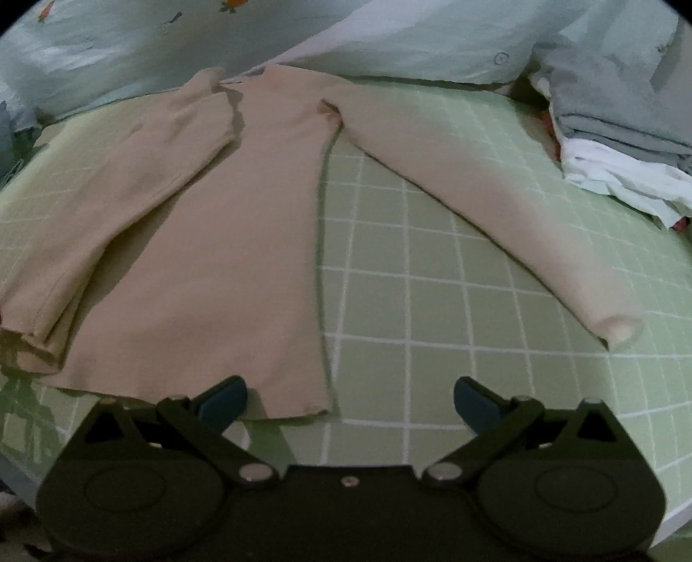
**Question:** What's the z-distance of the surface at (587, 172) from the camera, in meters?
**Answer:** I'd estimate 0.276 m.

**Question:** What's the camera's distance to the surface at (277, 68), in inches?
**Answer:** It's roughly 14.8 in from the lens.

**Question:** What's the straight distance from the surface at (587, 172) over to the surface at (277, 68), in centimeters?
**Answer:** Close to 43.6 cm.

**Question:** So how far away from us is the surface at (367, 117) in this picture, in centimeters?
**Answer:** Maybe 32.4 cm.

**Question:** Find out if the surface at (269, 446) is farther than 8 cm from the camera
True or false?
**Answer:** true

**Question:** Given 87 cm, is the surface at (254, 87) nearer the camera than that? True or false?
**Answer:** true

